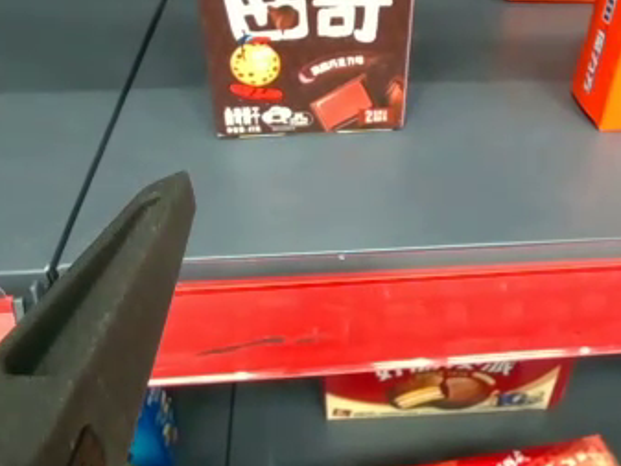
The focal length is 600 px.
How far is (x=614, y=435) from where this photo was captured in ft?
2.034

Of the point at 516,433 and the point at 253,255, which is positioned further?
the point at 516,433

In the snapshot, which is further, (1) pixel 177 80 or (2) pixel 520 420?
(2) pixel 520 420

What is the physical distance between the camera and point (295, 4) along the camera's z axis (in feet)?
0.880

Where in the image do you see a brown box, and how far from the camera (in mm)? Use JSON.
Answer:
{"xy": [301, 2], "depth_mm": 268}

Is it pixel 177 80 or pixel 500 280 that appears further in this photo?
pixel 177 80

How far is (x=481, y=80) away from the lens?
34.1cm

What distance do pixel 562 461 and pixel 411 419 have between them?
7.51 inches

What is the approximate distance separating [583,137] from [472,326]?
0.127 m

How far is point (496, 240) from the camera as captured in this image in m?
0.237

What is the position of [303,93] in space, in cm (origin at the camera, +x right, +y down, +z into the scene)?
(-0.3, -6.8, 29.1)

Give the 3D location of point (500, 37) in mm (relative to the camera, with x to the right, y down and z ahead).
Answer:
(127, -131, 384)

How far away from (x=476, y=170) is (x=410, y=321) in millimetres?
83

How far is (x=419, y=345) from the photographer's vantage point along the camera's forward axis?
243mm

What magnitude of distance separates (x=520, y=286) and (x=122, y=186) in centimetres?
17.6

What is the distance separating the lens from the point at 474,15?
1.357ft

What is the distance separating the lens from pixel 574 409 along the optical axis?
64.2cm

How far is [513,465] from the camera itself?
19.32 inches
